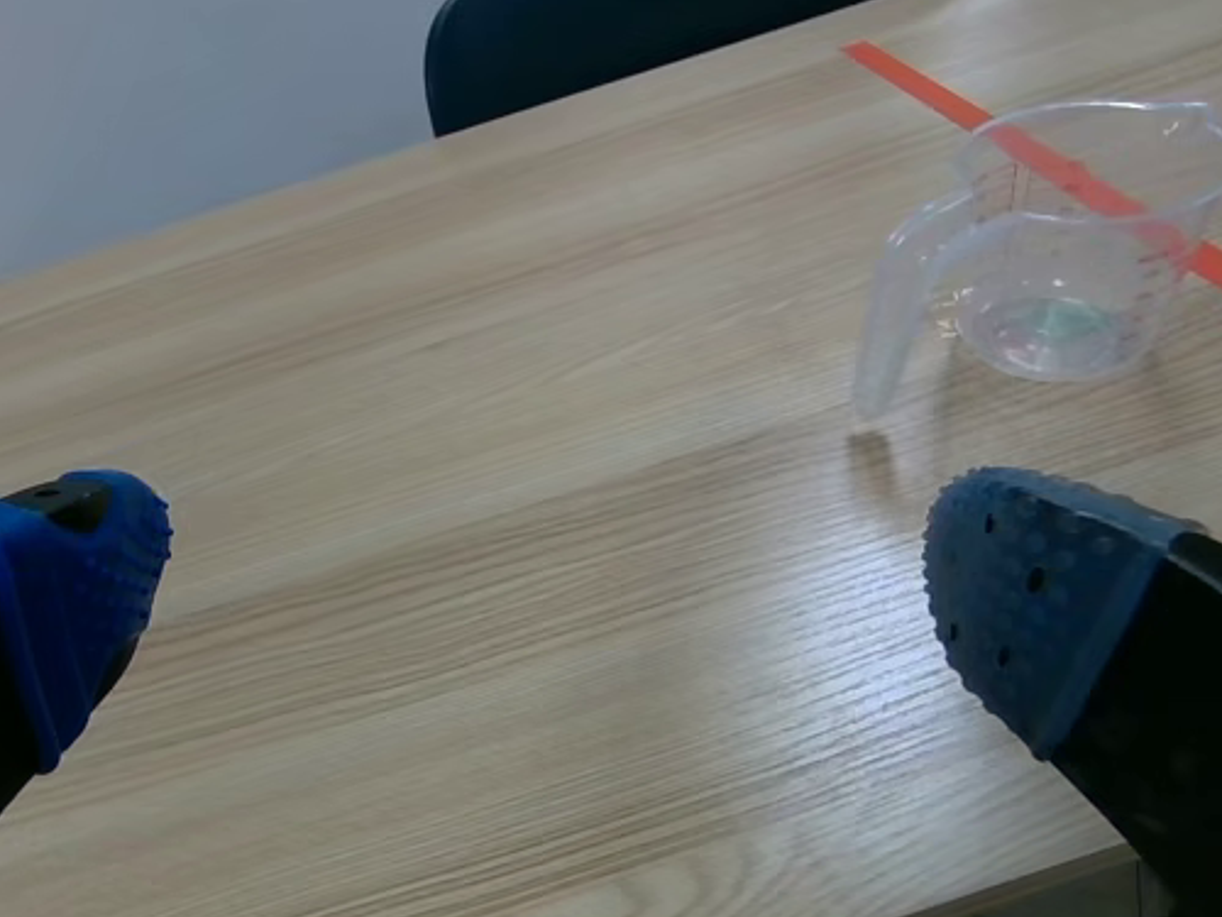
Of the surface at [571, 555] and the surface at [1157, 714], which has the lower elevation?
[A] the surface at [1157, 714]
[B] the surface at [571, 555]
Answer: [B]
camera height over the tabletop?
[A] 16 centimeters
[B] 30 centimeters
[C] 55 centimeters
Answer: [B]
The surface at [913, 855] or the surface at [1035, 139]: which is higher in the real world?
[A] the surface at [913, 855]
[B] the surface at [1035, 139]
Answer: [B]
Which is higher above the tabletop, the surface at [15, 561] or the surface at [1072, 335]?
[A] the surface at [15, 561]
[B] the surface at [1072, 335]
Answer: [A]
